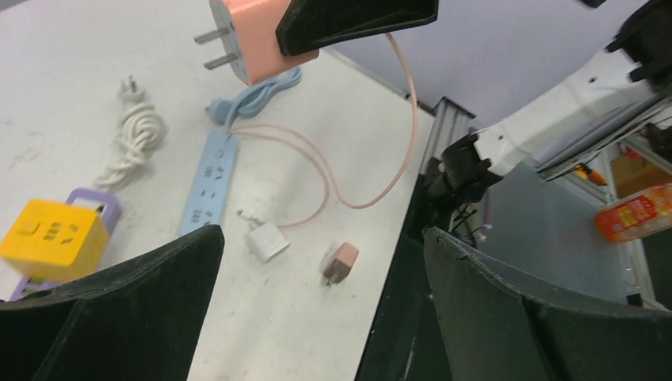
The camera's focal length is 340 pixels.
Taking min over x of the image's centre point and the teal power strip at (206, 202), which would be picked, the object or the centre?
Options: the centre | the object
the object
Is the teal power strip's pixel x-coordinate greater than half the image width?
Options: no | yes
no
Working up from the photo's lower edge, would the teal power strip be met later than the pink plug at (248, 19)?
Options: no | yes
no
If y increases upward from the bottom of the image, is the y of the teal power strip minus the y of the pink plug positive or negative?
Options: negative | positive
negative
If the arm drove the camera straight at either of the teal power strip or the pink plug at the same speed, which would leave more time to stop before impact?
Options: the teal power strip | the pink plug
the teal power strip
